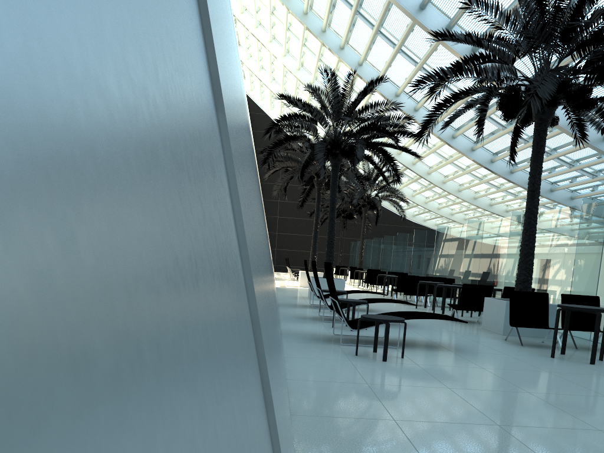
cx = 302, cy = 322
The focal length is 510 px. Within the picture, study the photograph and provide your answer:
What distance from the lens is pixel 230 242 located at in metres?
1.00

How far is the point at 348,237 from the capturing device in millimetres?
40049

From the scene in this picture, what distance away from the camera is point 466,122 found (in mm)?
20109

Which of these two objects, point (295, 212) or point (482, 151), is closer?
point (482, 151)

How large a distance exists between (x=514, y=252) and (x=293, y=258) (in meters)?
28.4

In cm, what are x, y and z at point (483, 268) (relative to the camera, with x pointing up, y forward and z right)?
(156, 1495, 529)

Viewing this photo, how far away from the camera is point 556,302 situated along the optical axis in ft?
36.3

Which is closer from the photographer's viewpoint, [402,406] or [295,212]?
[402,406]

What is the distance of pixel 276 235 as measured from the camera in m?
39.8

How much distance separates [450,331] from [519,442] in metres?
6.26

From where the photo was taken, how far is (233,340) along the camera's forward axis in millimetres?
751

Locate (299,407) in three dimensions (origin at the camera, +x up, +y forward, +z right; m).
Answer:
(-0.68, 4.11, -0.02)

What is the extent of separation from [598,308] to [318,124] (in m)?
28.3

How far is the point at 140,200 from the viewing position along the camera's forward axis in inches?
12.6

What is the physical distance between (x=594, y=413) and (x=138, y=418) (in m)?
5.10

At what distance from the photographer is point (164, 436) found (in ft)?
0.95

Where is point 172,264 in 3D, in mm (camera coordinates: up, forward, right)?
(44, 390, -98)

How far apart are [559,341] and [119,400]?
9429 millimetres

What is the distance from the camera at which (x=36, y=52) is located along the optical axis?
19 cm

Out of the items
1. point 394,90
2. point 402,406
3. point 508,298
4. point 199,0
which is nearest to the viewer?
point 199,0

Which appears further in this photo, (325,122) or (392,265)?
(392,265)

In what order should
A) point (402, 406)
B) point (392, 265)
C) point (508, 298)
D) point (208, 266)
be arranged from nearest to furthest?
point (208, 266), point (402, 406), point (508, 298), point (392, 265)
